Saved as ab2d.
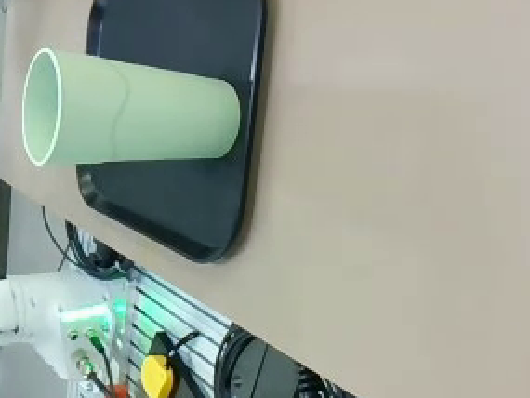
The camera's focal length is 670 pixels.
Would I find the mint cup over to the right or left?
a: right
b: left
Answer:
b
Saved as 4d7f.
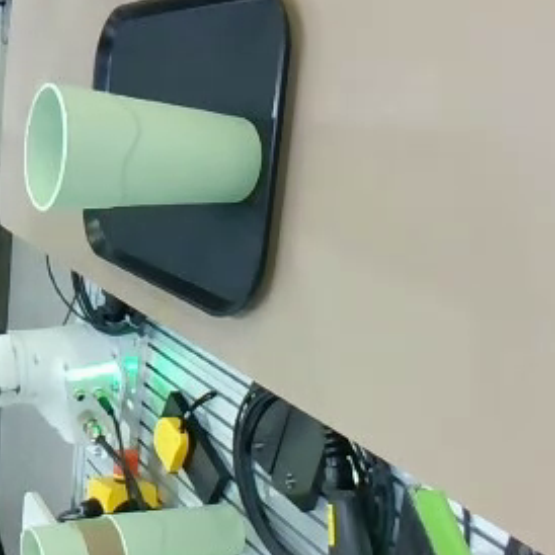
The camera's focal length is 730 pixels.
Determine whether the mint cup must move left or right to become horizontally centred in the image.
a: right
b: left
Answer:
a
